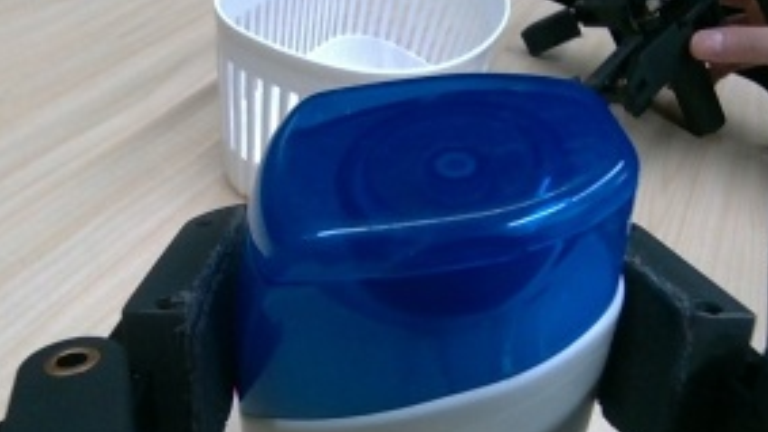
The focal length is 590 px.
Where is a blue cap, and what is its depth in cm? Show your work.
Pixel: (446, 188)
Edges: (248, 245), (622, 245)
Apparent size = 622 - 248 = 374 px
Real size ≈ 4.8 cm
Depth = focal length * real size / apparent size = 590 * 4.8 / 374 = 7.6 cm
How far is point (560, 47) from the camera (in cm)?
47.6
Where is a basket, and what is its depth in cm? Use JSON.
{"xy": [373, 4], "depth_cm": 35.4}
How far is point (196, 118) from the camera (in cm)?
34.8
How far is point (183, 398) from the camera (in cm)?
7.2
